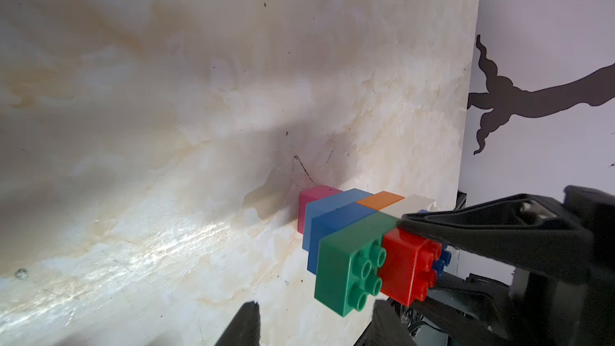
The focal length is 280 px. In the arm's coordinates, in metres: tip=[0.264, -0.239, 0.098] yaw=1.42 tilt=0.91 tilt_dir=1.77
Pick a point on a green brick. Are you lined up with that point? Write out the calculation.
Green brick: pixel (350, 266)
Going straight down, the gripper lands at: (191, 244)
Error right in the image ≈ 0.039 m
Error up in the image ≈ -0.001 m
Image right, in the arm's axes = (cos(yaw), sin(yaw)) = (cos(1.42), sin(1.42)) = (0.150, 0.989)
Image up, in the arm's axes = (-sin(yaw), cos(yaw)) = (-0.989, 0.150)
Move = error right * image right + error up * image up = 0.039 * (0.150, 0.989) + (-0.001) * (-0.989, 0.150) = (0.007, 0.038) m
Goal = tip + move = (0.264, -0.239) + (0.007, 0.038) = (0.271, -0.201) m
Distance to move = sqrt(0.007^2 + 0.038^2) = 0.039 m
Lined up (within 0.02 m)? 0.039 >= 0.02, so no
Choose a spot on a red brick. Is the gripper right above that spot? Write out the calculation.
Red brick: pixel (406, 266)
Going straight down, the gripper lands at: (191, 244)
Error right in the image ≈ 0.068 m
Error up in the image ≈ -0.010 m
Image right, in the arm's axes = (cos(yaw), sin(yaw)) = (cos(1.42), sin(1.42)) = (0.150, 0.989)
Image up, in the arm's axes = (-sin(yaw), cos(yaw)) = (-0.989, 0.150)
Move = error right * image right + error up * image up = 0.068 * (0.150, 0.989) + (-0.010) * (-0.989, 0.150) = (0.020, 0.066) m
Goal = tip + move = (0.264, -0.239) + (0.020, 0.066) = (0.284, -0.173) m
Distance to move = sqrt(0.020^2 + 0.066^2) = 0.069 m
Lined up (within 0.02 m)? 0.069 >= 0.02, so no
